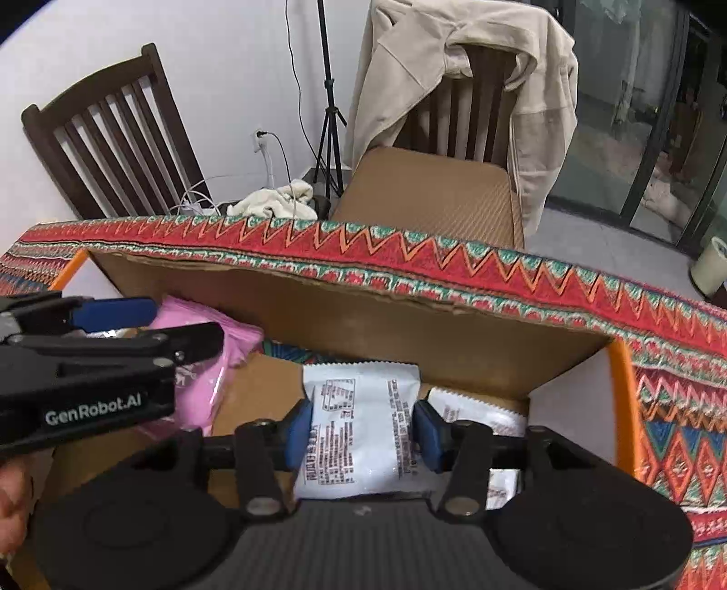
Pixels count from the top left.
1. How far away does the white printed packet at column 359, row 436 sit from the point where this was shot, in m? Answer null if you can't see it.
0.132 meters
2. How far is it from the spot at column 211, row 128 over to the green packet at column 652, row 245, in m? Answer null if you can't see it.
null
3. If I'm looking through this camera, how far away is the spot at column 100, row 395, in m?
0.077 meters
4. Locate the open cardboard box with one point. Answer null if you can't see it.
column 386, row 345
5. The spot at column 200, row 110 is how far from the camera, in m?
0.773 meters
